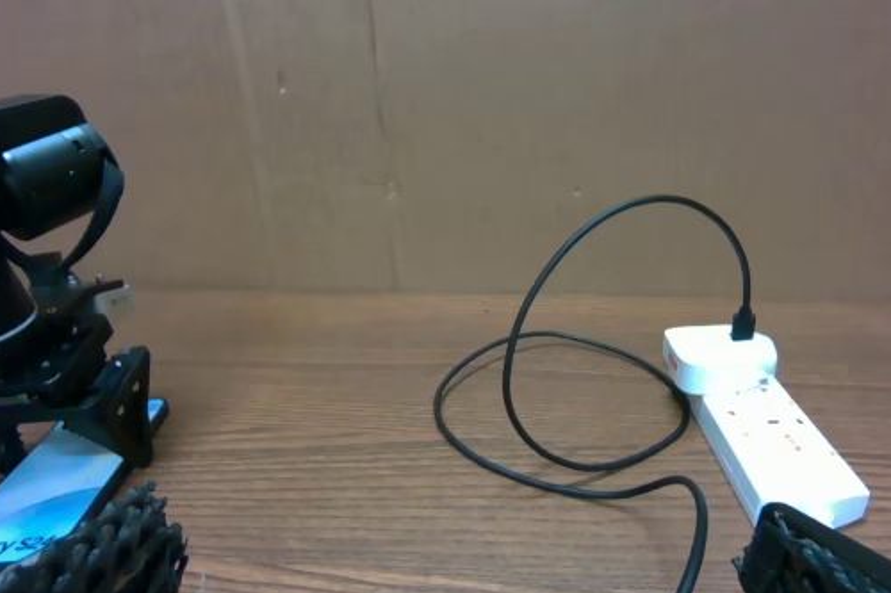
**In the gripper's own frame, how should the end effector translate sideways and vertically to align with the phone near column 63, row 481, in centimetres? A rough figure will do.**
left 27 centimetres, down 18 centimetres

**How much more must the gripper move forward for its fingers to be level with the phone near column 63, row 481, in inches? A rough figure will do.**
9 inches

